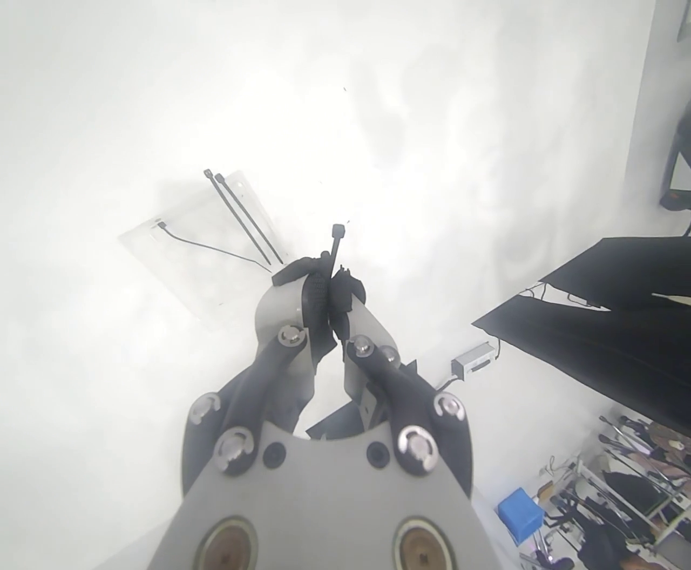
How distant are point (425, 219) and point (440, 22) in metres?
0.17

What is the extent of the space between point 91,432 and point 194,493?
0.28 m

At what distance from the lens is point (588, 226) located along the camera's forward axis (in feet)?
1.26

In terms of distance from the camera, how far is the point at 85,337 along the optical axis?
0.20 meters

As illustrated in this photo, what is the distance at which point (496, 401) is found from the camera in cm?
151.0

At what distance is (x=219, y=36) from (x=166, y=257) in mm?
171

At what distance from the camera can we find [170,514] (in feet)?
0.95

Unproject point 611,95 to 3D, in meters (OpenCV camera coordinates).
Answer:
(0.362, -0.243, 0.311)

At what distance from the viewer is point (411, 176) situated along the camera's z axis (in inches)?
10.22

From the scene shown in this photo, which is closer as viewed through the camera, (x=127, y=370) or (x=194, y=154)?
(x=194, y=154)

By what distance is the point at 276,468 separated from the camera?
58 millimetres

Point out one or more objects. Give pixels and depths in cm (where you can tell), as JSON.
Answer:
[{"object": "white worktop", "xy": [432, 134], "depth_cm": 25.3}, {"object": "clear sheet", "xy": [177, 280]}, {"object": "black zip tie", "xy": [336, 243]}]

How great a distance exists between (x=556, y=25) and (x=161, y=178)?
1.393ft

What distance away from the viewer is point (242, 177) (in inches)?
8.17

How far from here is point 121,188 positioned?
0.602 feet

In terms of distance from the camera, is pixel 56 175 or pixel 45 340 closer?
pixel 56 175

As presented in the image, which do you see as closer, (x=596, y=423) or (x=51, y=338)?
(x=51, y=338)

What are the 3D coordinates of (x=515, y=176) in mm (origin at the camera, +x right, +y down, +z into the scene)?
(233, -136, 306)
